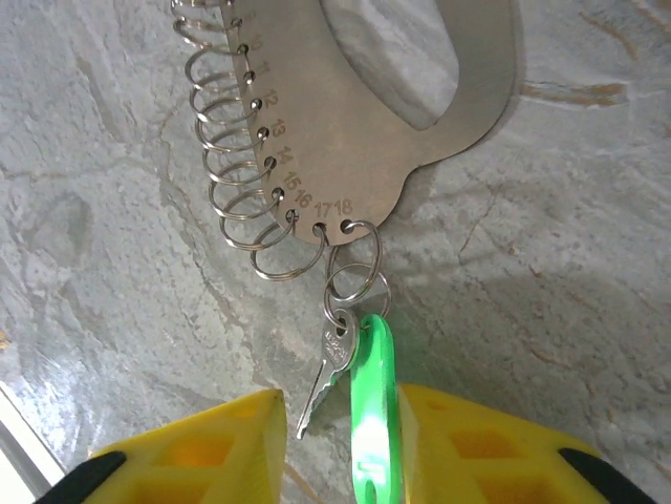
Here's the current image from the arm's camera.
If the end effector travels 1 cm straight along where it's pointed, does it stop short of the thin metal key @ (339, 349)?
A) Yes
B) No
A
